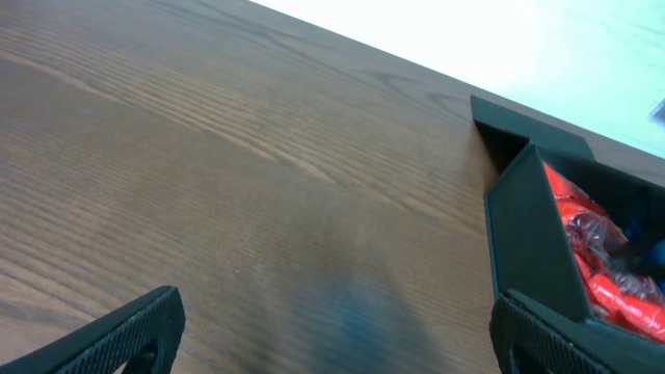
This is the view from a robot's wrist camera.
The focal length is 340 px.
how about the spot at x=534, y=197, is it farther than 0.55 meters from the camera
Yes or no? No.
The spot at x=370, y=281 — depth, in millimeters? That's 263 millimeters.
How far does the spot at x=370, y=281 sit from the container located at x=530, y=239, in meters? roughly 0.133 meters
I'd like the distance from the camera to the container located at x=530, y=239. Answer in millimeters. It's about 269 millimeters away.
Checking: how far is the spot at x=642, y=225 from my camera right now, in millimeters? It's 347 millimeters away.
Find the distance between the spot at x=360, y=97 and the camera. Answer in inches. I'd estimate 17.6 inches.
